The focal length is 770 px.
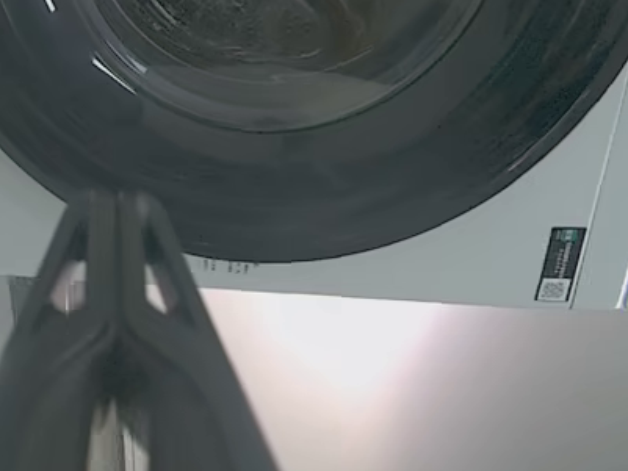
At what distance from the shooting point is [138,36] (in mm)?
540

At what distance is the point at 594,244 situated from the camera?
63.0cm

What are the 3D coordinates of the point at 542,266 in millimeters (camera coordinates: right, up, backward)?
(167, -22, -640)

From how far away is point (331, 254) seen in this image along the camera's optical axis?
581 mm

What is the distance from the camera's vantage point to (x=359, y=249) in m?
0.58

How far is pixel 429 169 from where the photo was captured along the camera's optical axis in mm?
557

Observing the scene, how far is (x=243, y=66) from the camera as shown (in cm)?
55.3

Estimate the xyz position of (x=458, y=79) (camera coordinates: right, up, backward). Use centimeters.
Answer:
(9.4, 10.4, -53.7)

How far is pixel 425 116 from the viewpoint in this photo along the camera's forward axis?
547 mm

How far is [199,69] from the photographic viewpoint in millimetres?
551

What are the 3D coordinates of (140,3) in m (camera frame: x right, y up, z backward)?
(-0.123, 0.166, -0.532)

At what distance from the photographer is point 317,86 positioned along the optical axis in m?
0.56
